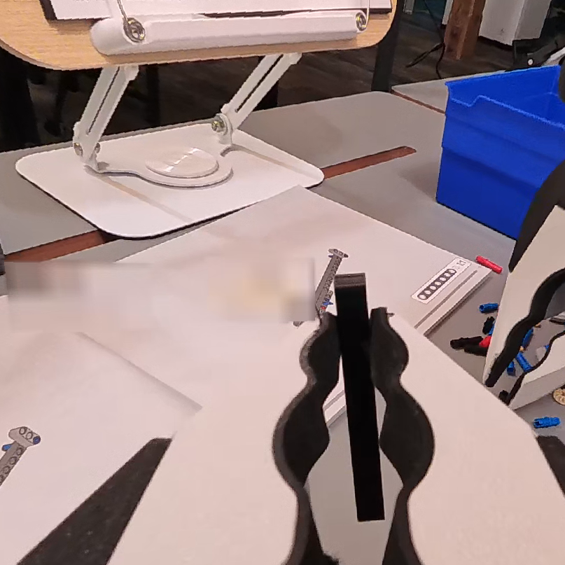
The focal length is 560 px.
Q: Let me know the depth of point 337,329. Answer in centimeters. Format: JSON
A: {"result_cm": 13}
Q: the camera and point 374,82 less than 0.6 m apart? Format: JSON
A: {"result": false}
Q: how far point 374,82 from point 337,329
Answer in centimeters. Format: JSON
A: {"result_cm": 79}
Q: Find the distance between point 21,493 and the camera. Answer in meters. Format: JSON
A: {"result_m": 0.24}
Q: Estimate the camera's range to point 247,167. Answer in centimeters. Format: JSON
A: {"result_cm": 56}
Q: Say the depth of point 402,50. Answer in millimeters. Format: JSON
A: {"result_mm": 4508}
